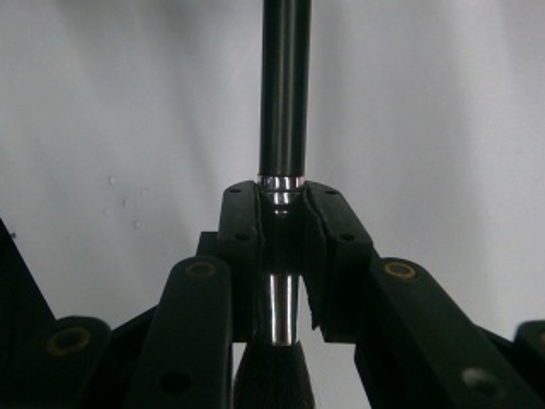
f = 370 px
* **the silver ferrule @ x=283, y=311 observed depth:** 9.4 cm
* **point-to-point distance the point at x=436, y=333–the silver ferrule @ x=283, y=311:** 4.3 cm
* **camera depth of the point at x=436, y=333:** 5.8 cm
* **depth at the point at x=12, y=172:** 15.4 cm
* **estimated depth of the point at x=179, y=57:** 14.9 cm
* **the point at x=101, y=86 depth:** 14.9 cm
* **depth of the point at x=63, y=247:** 16.5 cm
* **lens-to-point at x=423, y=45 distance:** 15.8 cm
